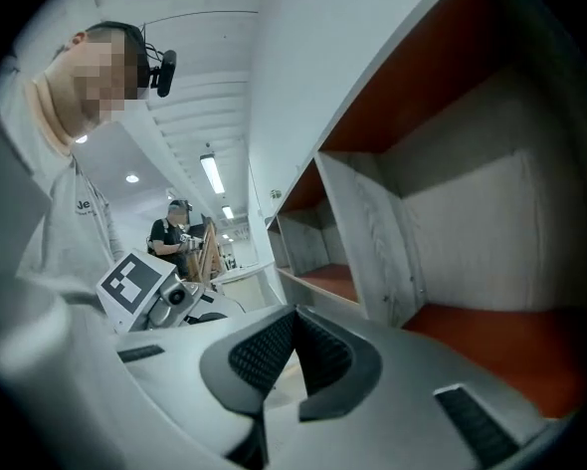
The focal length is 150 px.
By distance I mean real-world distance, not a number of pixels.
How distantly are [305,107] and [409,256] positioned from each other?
476mm

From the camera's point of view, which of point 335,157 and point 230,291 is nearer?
point 335,157

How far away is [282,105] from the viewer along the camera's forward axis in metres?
0.501

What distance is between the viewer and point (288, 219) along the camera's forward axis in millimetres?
458

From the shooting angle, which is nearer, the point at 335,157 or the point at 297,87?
the point at 335,157

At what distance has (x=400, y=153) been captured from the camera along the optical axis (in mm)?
178

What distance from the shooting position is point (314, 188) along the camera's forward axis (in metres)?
0.308

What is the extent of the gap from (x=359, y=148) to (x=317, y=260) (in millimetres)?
350

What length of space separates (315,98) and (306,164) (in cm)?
28.6

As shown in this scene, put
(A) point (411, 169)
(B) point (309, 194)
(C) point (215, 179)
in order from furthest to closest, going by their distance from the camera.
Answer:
(C) point (215, 179), (B) point (309, 194), (A) point (411, 169)

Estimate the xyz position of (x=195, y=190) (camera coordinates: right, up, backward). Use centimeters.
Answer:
(-201.6, 88.5, -270.1)

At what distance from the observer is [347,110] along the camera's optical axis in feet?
0.355

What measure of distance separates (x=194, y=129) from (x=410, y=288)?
2.346 meters

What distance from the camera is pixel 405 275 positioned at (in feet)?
0.587

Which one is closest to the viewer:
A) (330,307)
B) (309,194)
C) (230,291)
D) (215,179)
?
(309,194)

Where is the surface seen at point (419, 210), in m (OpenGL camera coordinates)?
(0.185, 0.034, -0.178)

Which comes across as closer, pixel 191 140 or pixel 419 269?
pixel 419 269

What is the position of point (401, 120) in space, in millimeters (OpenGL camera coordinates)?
(127, 134, -124)

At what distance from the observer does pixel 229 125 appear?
1583 mm

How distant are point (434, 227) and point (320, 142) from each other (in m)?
0.194

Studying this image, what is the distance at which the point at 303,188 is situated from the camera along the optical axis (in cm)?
29.6

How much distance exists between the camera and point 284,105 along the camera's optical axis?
489mm

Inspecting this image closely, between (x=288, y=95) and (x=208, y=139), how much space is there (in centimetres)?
186.0
